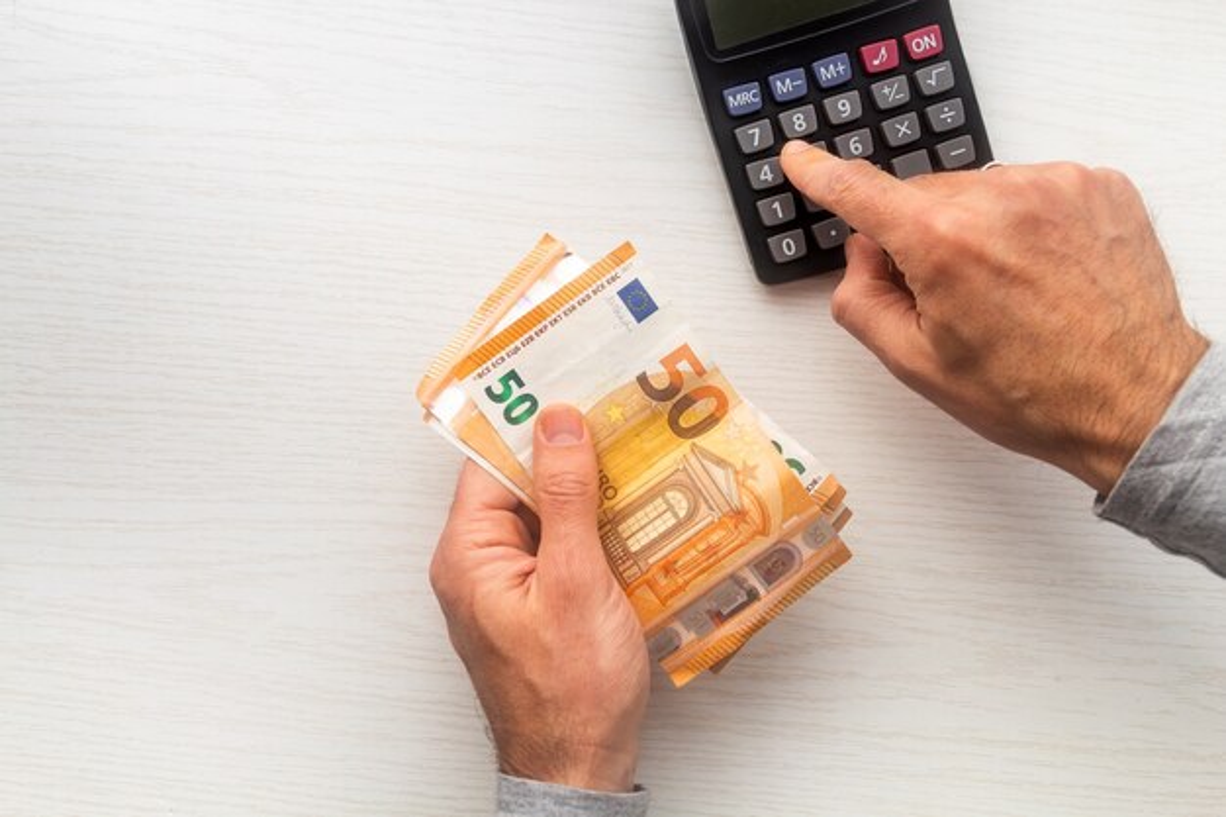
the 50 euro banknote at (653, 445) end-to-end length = 15 cm.
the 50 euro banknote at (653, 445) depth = 58 cm.
